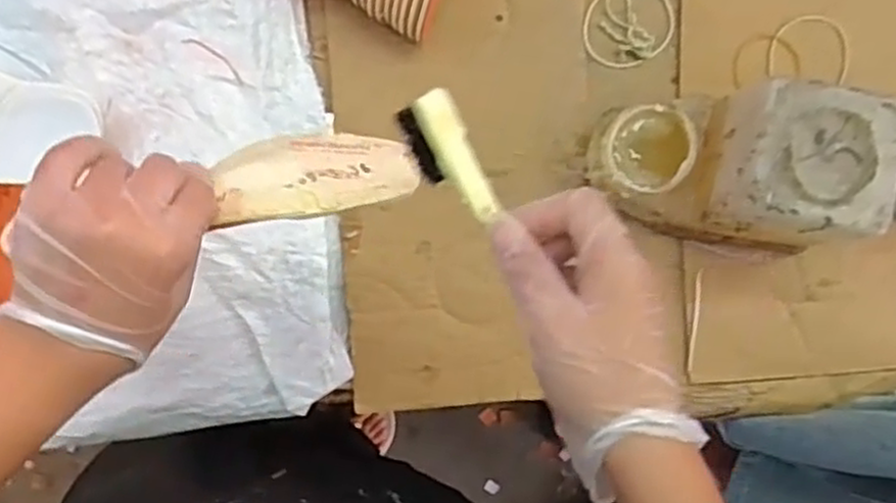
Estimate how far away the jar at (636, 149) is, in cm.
63.5
